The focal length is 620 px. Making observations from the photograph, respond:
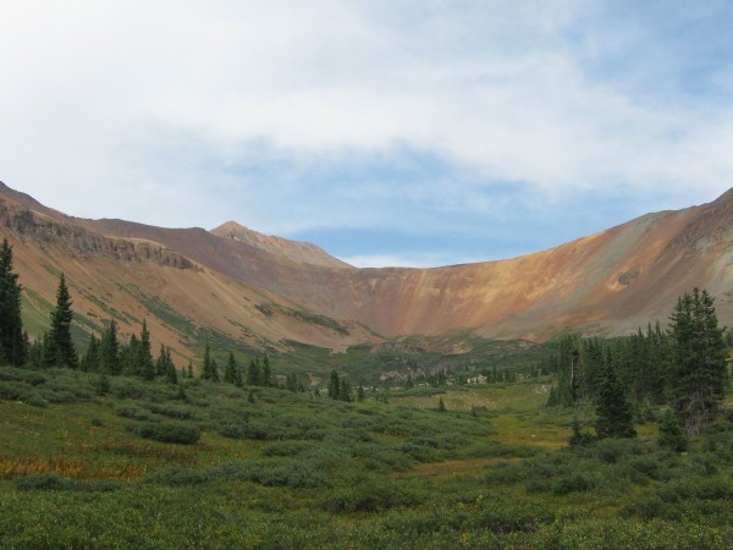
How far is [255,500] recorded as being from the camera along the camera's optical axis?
24910mm

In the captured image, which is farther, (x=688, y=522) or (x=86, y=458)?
(x=86, y=458)

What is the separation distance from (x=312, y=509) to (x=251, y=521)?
17.6 feet

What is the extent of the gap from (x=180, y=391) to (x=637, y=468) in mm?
40806

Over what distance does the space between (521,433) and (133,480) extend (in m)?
53.9

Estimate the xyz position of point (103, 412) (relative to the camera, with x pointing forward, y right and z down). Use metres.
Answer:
(43.93, -17.99, 9.45)

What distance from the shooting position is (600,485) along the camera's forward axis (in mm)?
28226

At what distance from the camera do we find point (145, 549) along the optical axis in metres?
15.4

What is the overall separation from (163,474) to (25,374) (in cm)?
2731

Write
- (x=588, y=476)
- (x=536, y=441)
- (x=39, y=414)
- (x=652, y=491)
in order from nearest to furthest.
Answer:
(x=652, y=491)
(x=588, y=476)
(x=39, y=414)
(x=536, y=441)

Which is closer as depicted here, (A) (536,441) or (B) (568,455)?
(B) (568,455)

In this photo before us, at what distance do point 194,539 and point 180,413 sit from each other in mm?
33043

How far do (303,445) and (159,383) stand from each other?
2914 cm

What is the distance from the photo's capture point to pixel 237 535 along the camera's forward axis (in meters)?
17.2

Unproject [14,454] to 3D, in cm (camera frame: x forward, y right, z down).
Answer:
(2929, -1592, 812)

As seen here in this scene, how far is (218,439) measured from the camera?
43.8m

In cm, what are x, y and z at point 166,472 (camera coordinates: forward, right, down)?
(2876, -899, 894)

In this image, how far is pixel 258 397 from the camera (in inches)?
2681

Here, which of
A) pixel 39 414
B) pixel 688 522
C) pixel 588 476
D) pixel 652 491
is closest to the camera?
pixel 688 522

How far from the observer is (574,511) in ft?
72.2

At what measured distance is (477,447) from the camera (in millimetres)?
51349

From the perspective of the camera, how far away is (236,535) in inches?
676

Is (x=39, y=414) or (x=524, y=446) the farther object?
(x=524, y=446)
